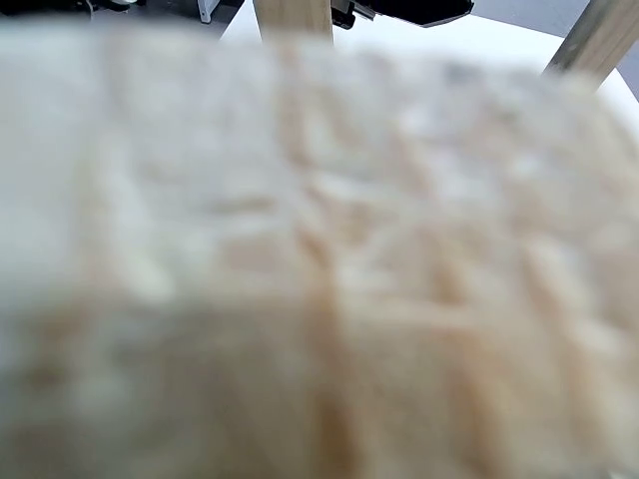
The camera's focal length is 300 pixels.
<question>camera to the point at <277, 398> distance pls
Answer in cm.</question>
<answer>Roughly 10.8 centimeters.</answer>
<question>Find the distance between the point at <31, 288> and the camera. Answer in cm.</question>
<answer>Roughly 12.2 centimeters.</answer>
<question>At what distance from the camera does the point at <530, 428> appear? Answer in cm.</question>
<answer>Roughly 11.3 centimeters.</answer>
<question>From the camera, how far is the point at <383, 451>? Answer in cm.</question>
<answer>Roughly 10.6 centimeters.</answer>
